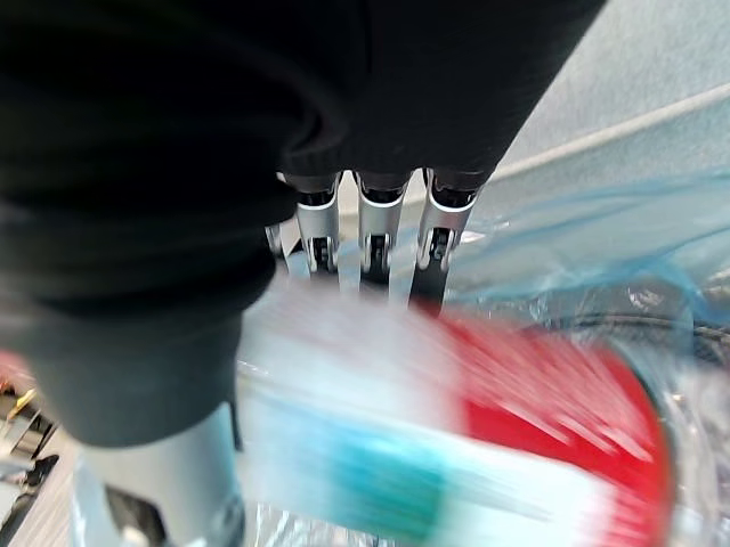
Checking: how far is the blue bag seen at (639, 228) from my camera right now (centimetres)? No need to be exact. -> 17 centimetres
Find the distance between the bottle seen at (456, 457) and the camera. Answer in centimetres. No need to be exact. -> 14 centimetres
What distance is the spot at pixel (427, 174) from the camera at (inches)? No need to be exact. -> 5 inches
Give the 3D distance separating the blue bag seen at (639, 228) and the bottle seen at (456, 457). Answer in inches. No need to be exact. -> 6 inches
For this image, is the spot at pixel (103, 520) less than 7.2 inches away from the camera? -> yes
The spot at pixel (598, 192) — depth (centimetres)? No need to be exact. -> 18 centimetres
